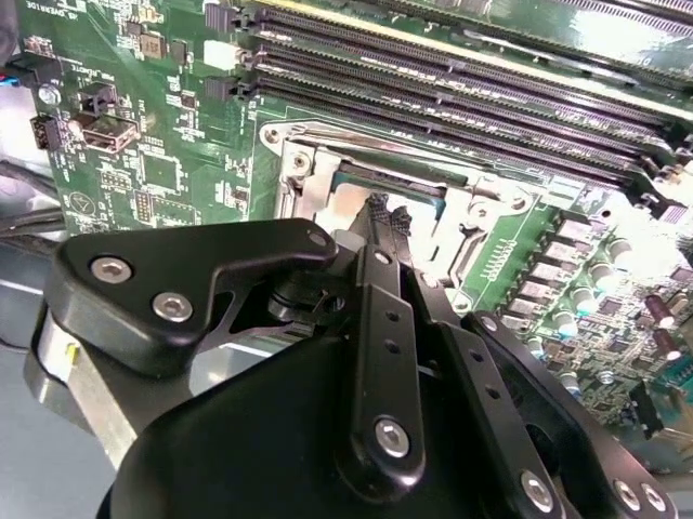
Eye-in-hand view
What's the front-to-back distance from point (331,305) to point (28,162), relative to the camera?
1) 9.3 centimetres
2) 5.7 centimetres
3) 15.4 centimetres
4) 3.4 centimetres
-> 1
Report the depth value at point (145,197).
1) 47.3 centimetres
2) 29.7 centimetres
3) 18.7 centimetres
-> 3
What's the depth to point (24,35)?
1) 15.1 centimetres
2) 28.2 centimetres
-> 1
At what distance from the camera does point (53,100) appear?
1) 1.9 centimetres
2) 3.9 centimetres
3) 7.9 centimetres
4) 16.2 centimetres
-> 4
